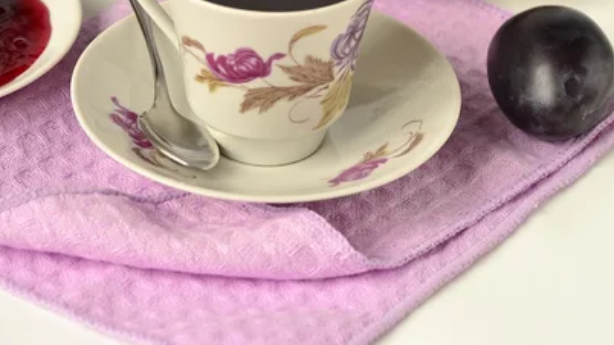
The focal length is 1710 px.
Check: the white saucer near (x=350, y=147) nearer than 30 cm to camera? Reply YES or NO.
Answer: NO
